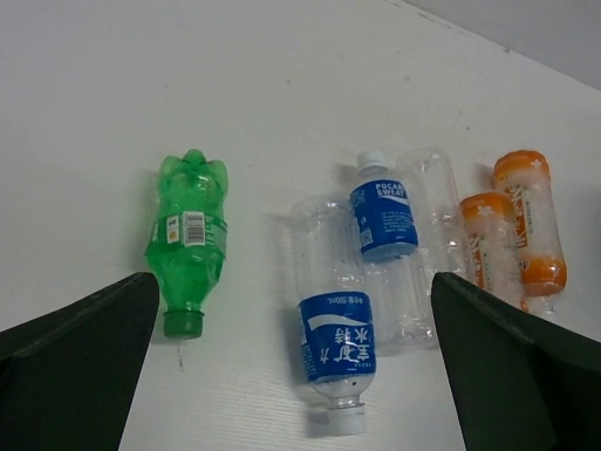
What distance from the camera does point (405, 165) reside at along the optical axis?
54.8cm

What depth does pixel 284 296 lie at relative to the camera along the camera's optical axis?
431 millimetres

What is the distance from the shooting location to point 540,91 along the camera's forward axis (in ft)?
2.338

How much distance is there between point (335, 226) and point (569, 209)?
1.209 feet

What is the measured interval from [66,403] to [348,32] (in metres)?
0.606

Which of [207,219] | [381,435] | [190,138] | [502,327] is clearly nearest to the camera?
[502,327]

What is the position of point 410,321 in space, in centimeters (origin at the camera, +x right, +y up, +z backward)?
(11.3, -9.8, -46.5)

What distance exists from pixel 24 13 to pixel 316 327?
0.421 m

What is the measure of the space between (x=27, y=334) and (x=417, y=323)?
0.420 meters

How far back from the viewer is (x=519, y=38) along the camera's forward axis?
716 mm

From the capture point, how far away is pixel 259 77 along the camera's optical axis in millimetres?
528

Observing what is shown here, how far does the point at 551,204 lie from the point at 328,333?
0.333m

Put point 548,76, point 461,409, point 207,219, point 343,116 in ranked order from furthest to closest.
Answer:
point 548,76 → point 343,116 → point 207,219 → point 461,409

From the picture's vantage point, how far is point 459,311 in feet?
0.399

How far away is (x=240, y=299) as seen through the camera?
0.416 meters

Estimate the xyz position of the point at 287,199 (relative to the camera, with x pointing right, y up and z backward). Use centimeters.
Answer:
(-1.3, 2.6, -47.4)

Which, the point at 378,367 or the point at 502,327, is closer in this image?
the point at 502,327

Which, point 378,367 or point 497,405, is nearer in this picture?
point 497,405

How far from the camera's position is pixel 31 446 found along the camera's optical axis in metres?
0.083

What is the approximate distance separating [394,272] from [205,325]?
20.3 centimetres

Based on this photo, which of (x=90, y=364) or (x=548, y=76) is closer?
(x=90, y=364)

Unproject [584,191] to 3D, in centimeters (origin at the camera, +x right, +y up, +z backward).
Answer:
(41.2, 4.9, -65.0)

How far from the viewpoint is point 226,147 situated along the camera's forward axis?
0.475 metres
